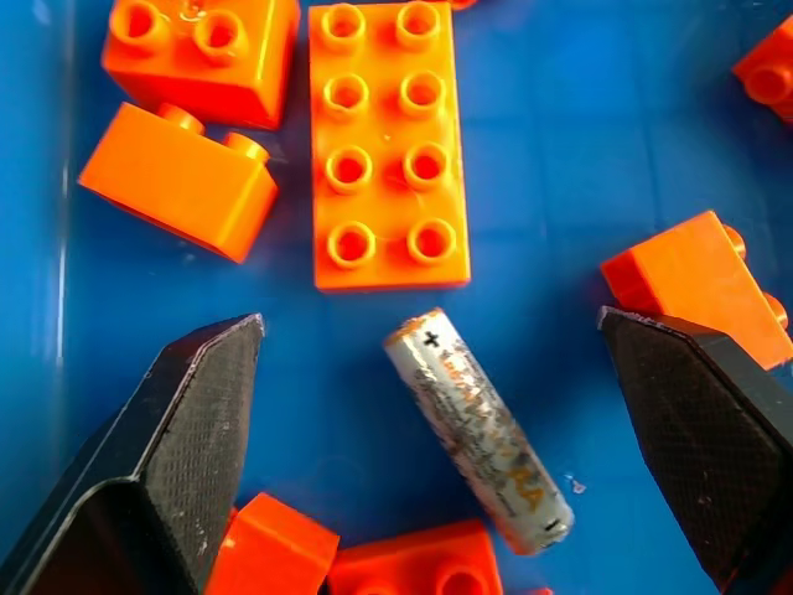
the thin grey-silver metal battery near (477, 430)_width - 1.4 cm
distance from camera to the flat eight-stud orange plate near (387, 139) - 9.3 cm
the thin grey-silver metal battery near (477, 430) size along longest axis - 4.8 cm
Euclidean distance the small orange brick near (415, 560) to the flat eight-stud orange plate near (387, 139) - 8.0 cm
